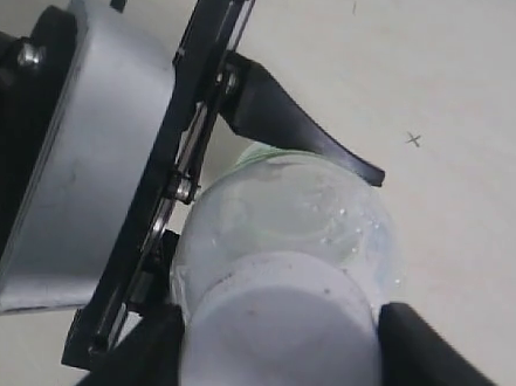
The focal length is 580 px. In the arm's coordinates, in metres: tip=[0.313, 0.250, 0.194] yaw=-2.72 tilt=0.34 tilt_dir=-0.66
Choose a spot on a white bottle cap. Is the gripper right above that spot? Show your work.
White bottle cap: pixel (281, 362)
Going straight down, the gripper lands at: (283, 350)
Offset right in the image ≈ 0.001 m
Offset up in the image ≈ 0.003 m
Image right, in the arm's axes = (cos(yaw), sin(yaw)) = (cos(-2.72), sin(-2.72)) = (-0.912, -0.409)
Image up, in the arm's axes = (-sin(yaw), cos(yaw)) = (0.409, -0.912)
Move = offset right × image right + offset up × image up = 0.001 × (-0.912, -0.409) + 0.003 × (0.409, -0.912) = (0.000, -0.003) m
New position = tip + move = (0.313, 0.250) + (0.000, -0.003) = (0.313, 0.247) m
Length of the move = √(0.000² + (-0.003)²) = 0.003 m
Lined up (within 0.02 m)? 0.003 < 0.02, so yes
